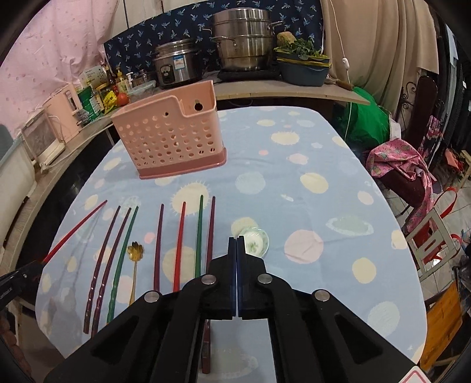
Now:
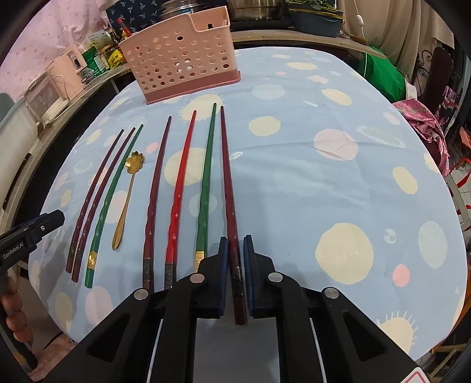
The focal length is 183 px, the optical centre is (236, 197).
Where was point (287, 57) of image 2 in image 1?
[272, 124]
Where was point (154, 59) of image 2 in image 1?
[145, 140]
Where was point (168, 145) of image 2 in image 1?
[163, 238]
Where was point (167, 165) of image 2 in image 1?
[165, 261]
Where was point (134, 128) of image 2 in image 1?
[130, 209]
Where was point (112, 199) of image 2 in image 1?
[119, 282]
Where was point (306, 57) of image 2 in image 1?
[290, 121]
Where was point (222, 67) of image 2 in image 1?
[209, 151]
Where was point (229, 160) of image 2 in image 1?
hidden
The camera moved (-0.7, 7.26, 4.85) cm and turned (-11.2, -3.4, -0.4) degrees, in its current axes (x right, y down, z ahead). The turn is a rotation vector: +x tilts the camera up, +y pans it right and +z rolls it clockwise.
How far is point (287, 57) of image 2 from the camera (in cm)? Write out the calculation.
Same point in image 1: (272, 124)
Lens distortion: too large to triangulate
Depth ≈ 32.6 cm
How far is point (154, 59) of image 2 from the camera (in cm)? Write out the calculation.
Same point in image 1: (145, 140)
Lens distortion: too large to triangulate
Depth ≈ 21.2 cm
